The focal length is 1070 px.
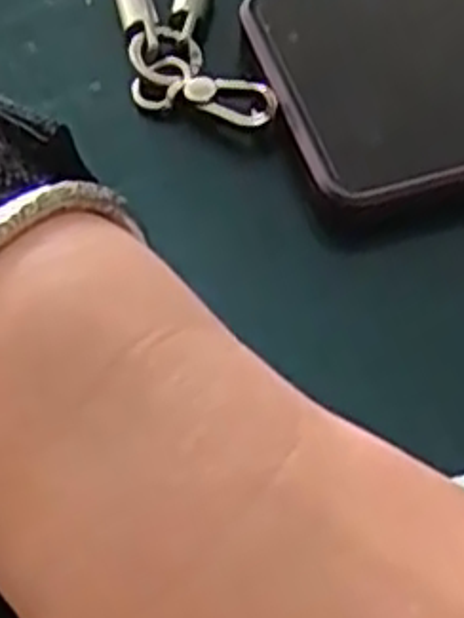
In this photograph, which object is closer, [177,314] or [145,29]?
[177,314]

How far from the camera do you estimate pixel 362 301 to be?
0.956ft

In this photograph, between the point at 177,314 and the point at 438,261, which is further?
the point at 438,261

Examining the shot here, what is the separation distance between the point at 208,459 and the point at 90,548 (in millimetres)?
19

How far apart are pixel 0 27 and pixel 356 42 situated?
3.99 inches

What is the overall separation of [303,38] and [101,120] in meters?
0.059

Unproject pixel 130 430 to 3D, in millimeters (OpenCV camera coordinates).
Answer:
(-14, 16, 143)

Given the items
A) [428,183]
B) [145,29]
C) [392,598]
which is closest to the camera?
[392,598]

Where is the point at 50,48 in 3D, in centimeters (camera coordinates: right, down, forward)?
(-5.1, -7.3, 30.0)

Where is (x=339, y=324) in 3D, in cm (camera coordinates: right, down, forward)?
(2.9, 0.4, 29.3)

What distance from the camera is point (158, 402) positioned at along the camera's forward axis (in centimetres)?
14.6

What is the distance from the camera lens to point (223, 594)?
0.448ft

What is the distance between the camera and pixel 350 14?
0.288 m

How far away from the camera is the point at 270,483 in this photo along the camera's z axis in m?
0.144

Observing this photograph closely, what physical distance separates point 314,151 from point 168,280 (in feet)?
0.382

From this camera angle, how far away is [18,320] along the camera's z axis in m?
0.147

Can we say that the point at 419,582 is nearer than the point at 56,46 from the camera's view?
Yes

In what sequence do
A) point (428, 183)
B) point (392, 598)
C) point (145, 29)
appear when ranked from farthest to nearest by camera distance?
1. point (145, 29)
2. point (428, 183)
3. point (392, 598)

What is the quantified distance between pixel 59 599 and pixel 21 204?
0.188 feet

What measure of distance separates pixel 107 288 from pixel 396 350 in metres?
0.167

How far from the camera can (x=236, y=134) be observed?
285 mm

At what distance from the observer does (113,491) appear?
0.454 feet

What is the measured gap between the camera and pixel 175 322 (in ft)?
0.512
